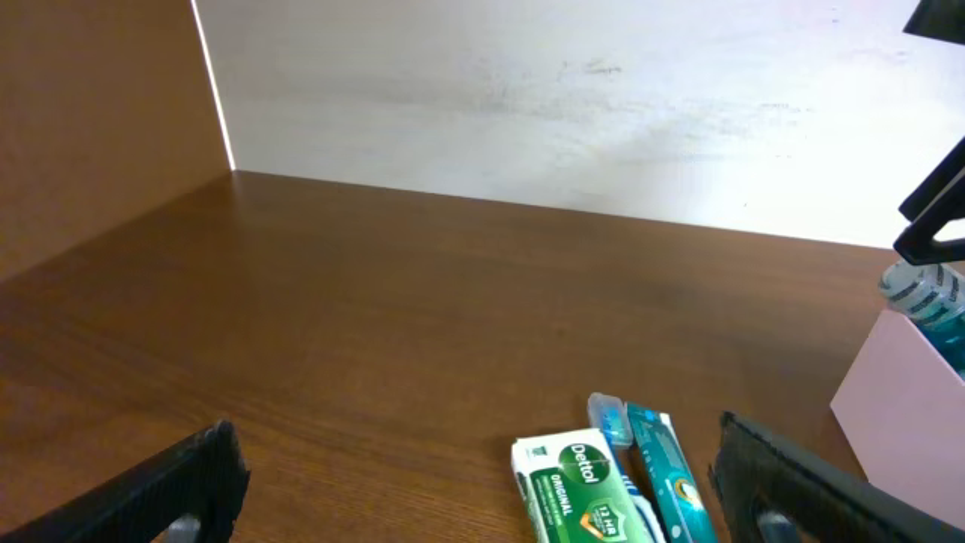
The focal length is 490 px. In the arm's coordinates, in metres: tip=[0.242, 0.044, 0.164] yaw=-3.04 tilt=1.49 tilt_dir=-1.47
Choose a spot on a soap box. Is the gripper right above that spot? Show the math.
Soap box: pixel (581, 510)
Spot straight below the gripper: below the image
Offset right in the image: about 0.052 m
Offset up in the image: about 0.081 m
Image right, in the arm's axes = (cos(yaw), sin(yaw)) = (cos(-3.04), sin(-3.04)) = (-0.995, -0.101)
Image up, in the arm's axes = (-sin(yaw), cos(yaw)) = (0.101, -0.995)
Move = offset right * image right + offset up * image up = 0.052 * (-0.995, -0.101) + 0.081 * (0.101, -0.995) = (-0.044, -0.086) m
Goal = tip + move = (0.242, 0.044) + (-0.044, -0.086) = (0.198, -0.042) m
Length of the move = sqrt((-0.044)^2 + (-0.086)^2) = 0.097 m
Lined up (within 0.02 m)? 0.097 >= 0.02, so no
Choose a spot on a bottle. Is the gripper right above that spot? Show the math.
Bottle: pixel (923, 293)
Spot straight below the gripper: below the image
Offset right in the image: about 0.237 m
Offset up in the image: about 0.155 m
Image right, in the arm's axes = (cos(yaw), sin(yaw)) = (cos(-3.04), sin(-3.04)) = (-0.995, -0.101)
Image up, in the arm's axes = (-sin(yaw), cos(yaw)) = (0.101, -0.995)
Move = offset right * image right + offset up * image up = 0.237 * (-0.995, -0.101) + 0.155 * (0.101, -0.995) = (-0.220, -0.178) m
Goal = tip + move = (0.242, 0.044) + (-0.220, -0.178) = (0.022, -0.134) m
Length of the move = sqrt((-0.220)^2 + (-0.178)^2) = 0.283 m
Lined up (within 0.02 m)? 0.283 >= 0.02, so no
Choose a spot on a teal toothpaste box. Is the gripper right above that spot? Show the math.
Teal toothpaste box: pixel (685, 515)
Spot straight below the gripper: below the image
Offset right in the image: about 0.107 m
Offset up in the image: about 0.087 m
Image right, in the arm's axes = (cos(yaw), sin(yaw)) = (cos(-3.04), sin(-3.04)) = (-0.995, -0.101)
Image up, in the arm's axes = (-sin(yaw), cos(yaw)) = (0.101, -0.995)
Move = offset right * image right + offset up * image up = 0.107 * (-0.995, -0.101) + 0.087 * (0.101, -0.995) = (-0.098, -0.097) m
Goal = tip + move = (0.242, 0.044) + (-0.098, -0.097) = (0.144, -0.053) m
Length of the move = sqrt((-0.098)^2 + (-0.097)^2) = 0.138 m
Lined up (within 0.02 m)? 0.138 >= 0.02, so no
